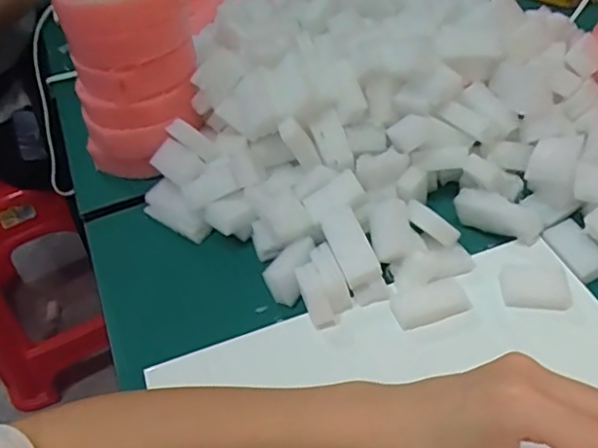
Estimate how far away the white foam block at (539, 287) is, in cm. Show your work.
Opposite edges: (500, 284), (569, 289)
Physical size ≈ 4.7 cm
Apparent size = √((569 - 500)² + (289 - 284)²) = 69 px
Focal length ≈ 610 px
Depth = focal length × physical size / apparent size = 610 × 4.7 / 69 = 41.6 cm
